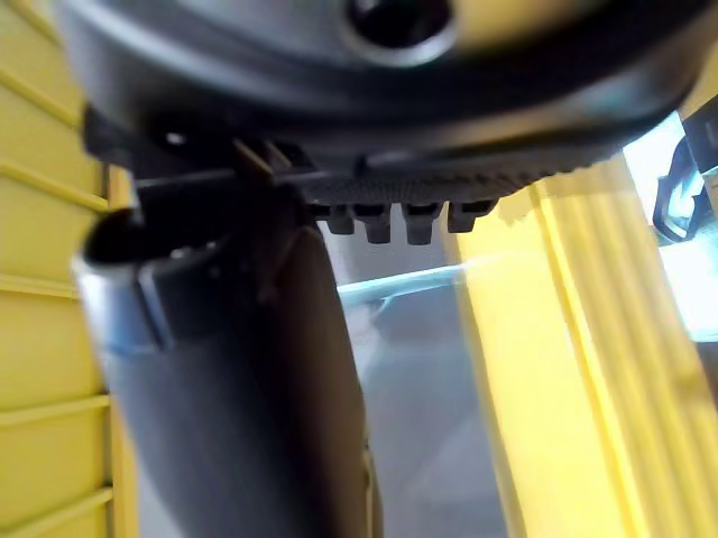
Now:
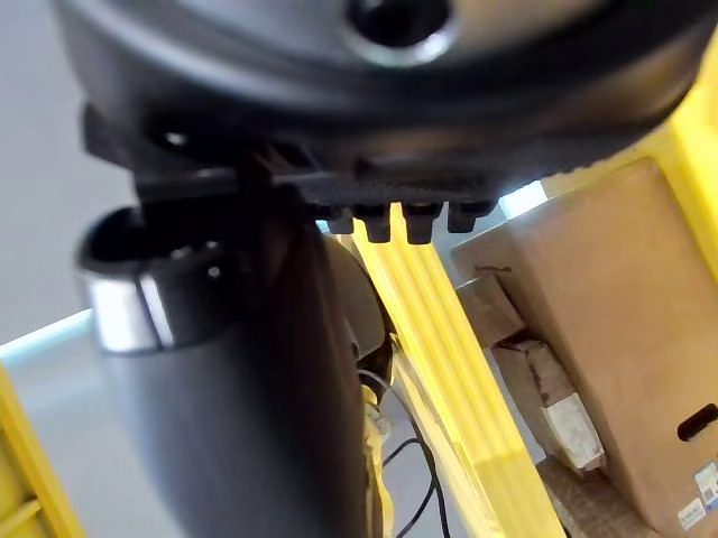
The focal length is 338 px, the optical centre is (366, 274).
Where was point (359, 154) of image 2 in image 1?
on the gripper
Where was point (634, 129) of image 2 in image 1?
on the gripper
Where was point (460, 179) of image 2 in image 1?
on the gripper
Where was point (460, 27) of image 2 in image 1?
moved
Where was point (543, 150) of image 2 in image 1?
on the gripper
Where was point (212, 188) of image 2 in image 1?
on the gripper
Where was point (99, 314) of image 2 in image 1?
on the gripper
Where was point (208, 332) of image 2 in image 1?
on the gripper
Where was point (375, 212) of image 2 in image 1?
on the gripper
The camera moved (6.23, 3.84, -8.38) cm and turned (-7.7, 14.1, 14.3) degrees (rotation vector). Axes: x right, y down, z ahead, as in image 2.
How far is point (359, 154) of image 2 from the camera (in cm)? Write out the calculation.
Same point in image 1: it moves with the camera, so can't triangulate
Depth by eye ≈ 6.2 cm
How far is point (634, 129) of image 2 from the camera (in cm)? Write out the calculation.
Same point in image 1: it moves with the camera, so can't triangulate
Depth by eye ≈ 6.1 cm
